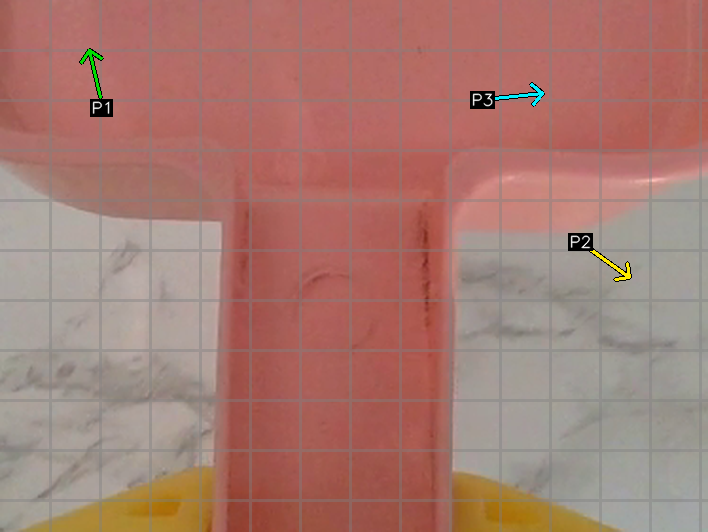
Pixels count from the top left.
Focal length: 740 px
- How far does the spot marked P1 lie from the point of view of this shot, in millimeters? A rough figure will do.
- It's roughly 124 mm from the lens.
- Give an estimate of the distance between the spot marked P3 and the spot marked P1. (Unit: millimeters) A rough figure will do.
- Roughly 77 mm.
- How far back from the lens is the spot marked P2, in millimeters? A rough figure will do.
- Maybe 288 mm.
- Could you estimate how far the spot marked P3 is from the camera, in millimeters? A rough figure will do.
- Its depth is about 127 mm.
